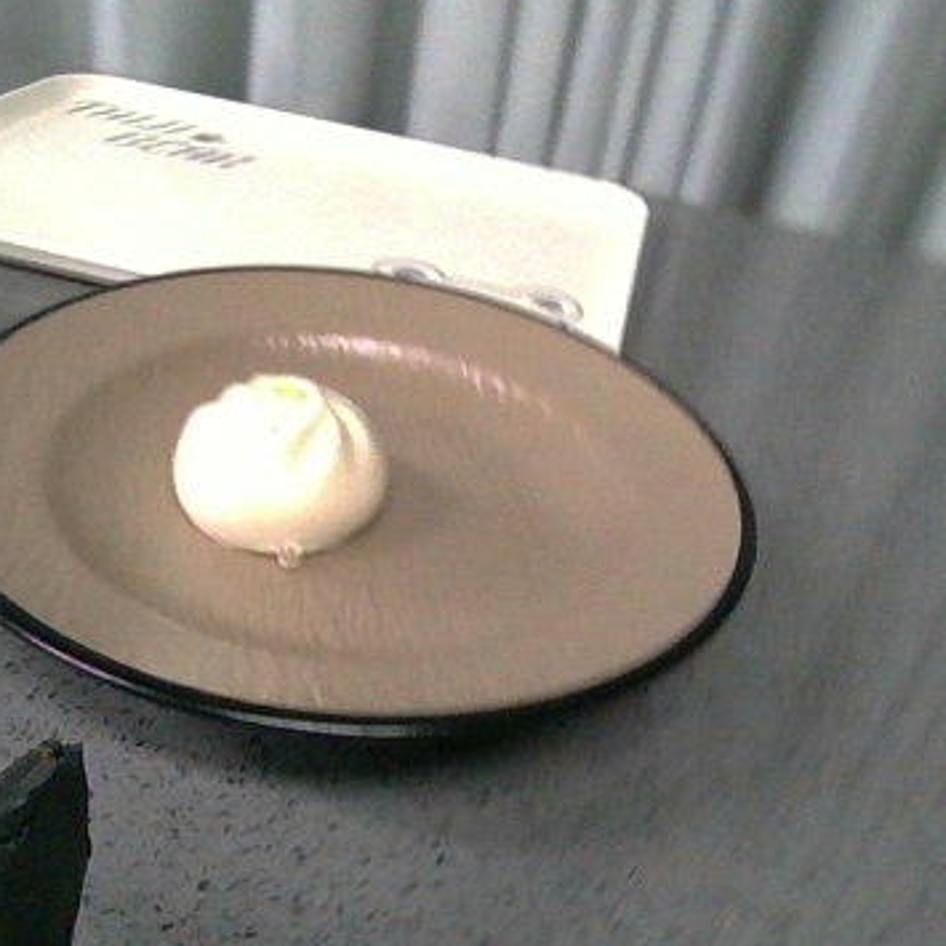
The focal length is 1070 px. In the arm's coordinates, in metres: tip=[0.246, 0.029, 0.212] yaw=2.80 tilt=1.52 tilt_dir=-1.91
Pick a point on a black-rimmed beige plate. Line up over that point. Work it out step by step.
Black-rimmed beige plate: pixel (558, 544)
Going straight down, the gripper lands: below the picture
Gap right in the picture ~ 0.040 m
Gap up in the picture ~ 0.180 m
Picture right, in the arm's axes = (cos(yaw), sin(yaw)) = (cos(2.80), sin(2.80)) = (-0.942, 0.335)
Picture up, in the arm's axes = (-sin(yaw), cos(yaw)) = (-0.335, -0.942)
Move = gap right * picture right + gap up * picture up = 0.040 * (-0.942, 0.335) + 0.180 * (-0.335, -0.942) = (-0.098, -0.156) m
Target = tip + move = (0.246, 0.029) + (-0.098, -0.156) = (0.148, -0.127) m
Distance to move = sqrt((-0.098)**2 + (-0.156)**2) = 0.184 m
Lined up before the move (within 0.02 m)? 0.184 >= 0.02, so no
